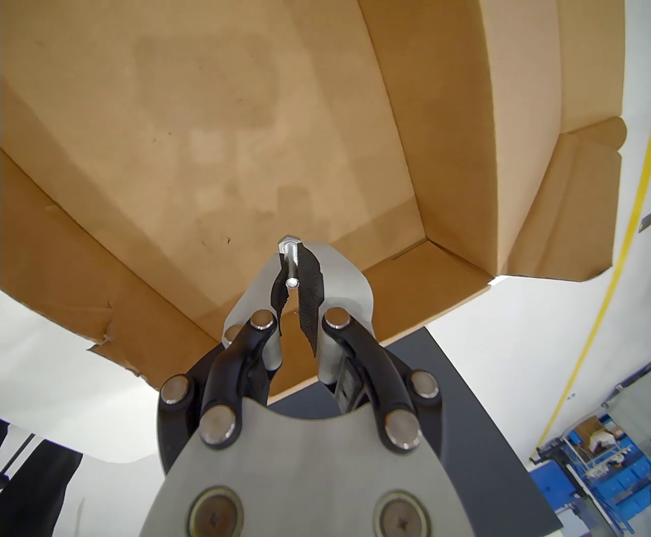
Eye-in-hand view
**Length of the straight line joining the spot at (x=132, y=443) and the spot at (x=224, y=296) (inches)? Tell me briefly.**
~10.6 in

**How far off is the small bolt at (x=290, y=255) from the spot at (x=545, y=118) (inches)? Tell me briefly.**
8.1 in or so.

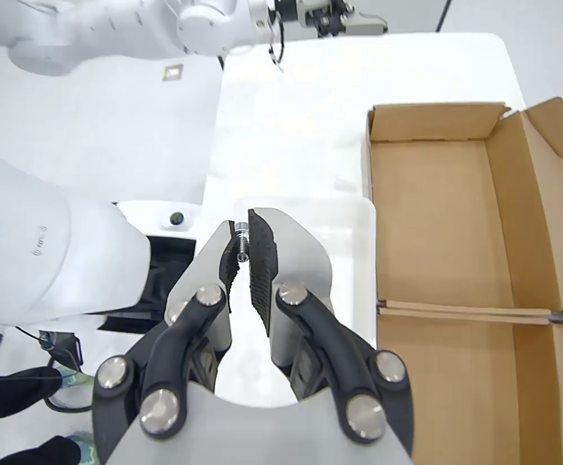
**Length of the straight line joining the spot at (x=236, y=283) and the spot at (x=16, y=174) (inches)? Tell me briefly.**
~13.0 in

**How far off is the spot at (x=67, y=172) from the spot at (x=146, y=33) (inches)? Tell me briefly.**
56.9 in or so.

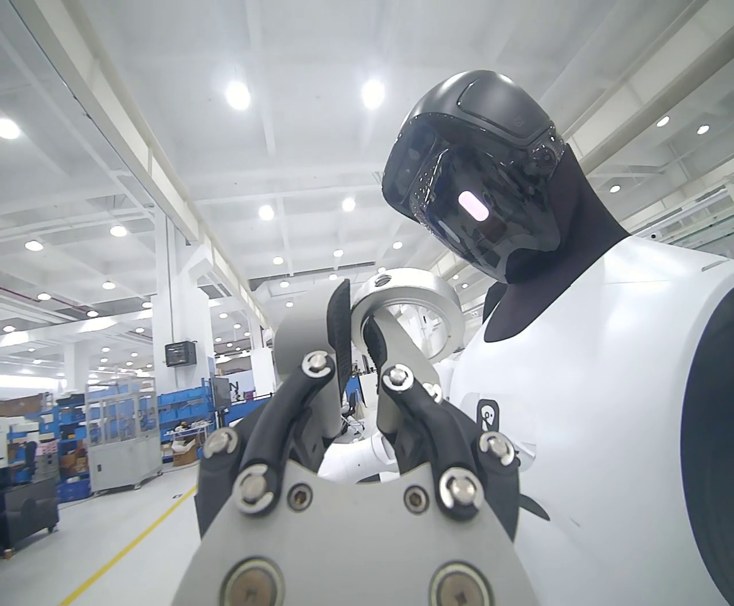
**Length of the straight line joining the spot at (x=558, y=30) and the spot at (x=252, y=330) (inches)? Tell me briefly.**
~371.5 in

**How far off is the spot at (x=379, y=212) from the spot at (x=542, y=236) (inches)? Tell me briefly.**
287.3 in or so.

